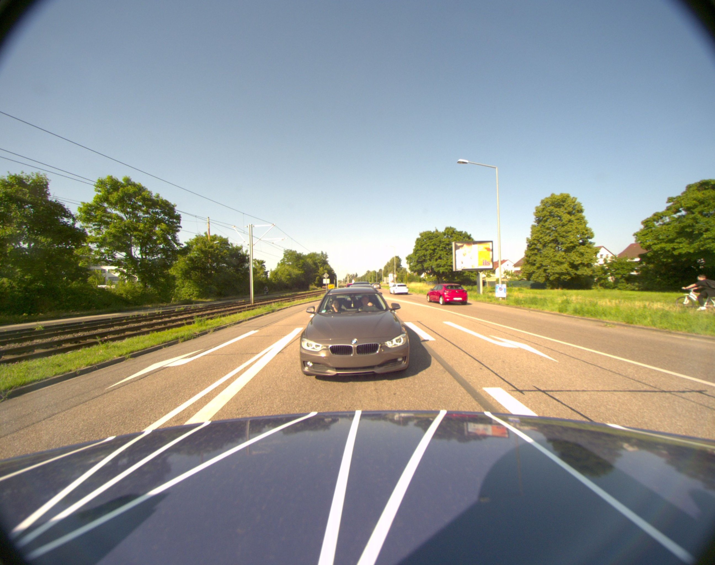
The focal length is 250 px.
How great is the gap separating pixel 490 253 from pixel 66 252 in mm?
33469

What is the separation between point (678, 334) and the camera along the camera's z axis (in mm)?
7156

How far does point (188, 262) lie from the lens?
31.5 meters

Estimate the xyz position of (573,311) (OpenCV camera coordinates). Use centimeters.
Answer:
(939, 114, 1096)

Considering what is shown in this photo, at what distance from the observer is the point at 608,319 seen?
368 inches

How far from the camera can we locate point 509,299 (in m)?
17.1

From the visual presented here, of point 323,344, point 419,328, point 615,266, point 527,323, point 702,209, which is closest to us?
point 323,344

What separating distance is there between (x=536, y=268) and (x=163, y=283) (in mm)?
49650

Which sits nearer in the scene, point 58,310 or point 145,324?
point 145,324

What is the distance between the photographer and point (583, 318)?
1021cm

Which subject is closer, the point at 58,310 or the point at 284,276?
the point at 58,310

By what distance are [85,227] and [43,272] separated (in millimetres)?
6859

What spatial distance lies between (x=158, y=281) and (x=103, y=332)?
55.7ft

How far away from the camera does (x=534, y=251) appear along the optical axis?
39161mm

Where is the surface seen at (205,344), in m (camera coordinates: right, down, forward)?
(-4.75, 1.83, 7.77)

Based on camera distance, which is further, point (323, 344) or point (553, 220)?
point (553, 220)

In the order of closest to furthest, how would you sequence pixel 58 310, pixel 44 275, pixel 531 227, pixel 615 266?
pixel 44 275 → pixel 58 310 → pixel 615 266 → pixel 531 227

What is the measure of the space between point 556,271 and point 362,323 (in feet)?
141

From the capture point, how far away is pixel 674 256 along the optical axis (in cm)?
2658

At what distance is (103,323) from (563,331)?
21.4m

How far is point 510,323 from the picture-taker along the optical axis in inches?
395

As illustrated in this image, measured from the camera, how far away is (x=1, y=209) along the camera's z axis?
14.3m

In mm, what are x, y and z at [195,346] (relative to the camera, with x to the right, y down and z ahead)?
(-4914, 1842, 7552)
